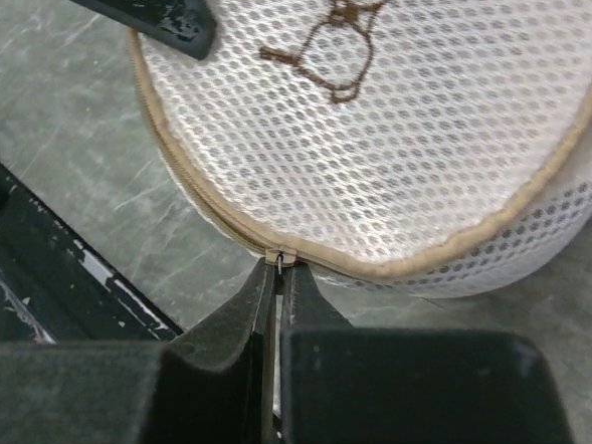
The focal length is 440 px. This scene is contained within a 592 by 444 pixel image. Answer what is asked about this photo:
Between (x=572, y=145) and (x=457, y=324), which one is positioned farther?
(x=457, y=324)

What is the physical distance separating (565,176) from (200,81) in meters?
0.121

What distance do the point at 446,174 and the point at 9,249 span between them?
35.0cm

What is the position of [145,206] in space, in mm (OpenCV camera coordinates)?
(-108, -11, 314)

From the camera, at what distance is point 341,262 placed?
0.131m

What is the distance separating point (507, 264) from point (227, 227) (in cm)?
9.2

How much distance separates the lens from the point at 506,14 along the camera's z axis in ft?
0.404

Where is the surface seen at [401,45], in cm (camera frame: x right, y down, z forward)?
(3.2, -5.4, 13.2)

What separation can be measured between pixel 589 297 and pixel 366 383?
0.749 feet

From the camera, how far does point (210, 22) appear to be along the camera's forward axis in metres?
0.146

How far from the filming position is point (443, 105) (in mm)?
130

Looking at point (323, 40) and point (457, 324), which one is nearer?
point (323, 40)

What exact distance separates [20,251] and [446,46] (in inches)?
13.53

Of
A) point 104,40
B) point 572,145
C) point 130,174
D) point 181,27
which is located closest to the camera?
point 572,145

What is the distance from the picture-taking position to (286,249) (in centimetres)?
13.2

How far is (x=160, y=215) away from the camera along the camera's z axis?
0.308 meters

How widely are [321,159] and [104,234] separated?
0.237 m

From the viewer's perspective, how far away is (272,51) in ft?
0.469

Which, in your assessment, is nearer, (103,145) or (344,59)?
(344,59)

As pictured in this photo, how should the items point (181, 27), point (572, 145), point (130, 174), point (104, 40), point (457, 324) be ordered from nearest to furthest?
point (572, 145) → point (181, 27) → point (457, 324) → point (130, 174) → point (104, 40)

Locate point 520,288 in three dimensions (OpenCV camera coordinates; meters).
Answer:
(0.115, 0.034, 0.222)

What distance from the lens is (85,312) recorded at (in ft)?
1.005

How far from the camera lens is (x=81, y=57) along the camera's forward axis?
37.7 cm
